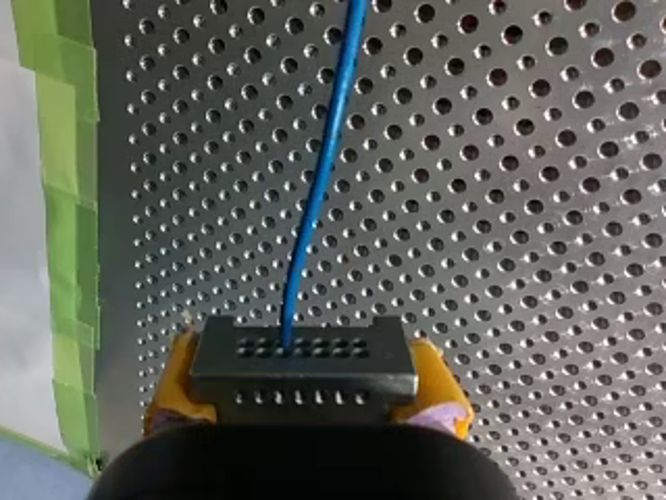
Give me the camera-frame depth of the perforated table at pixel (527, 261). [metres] 0.356
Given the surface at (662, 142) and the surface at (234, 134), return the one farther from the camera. surface at (234, 134)
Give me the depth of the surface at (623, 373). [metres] 0.385
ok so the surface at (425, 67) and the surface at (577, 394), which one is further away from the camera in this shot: surface at (577, 394)
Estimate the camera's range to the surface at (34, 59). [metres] 0.363
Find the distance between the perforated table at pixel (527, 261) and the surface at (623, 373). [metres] 0.098
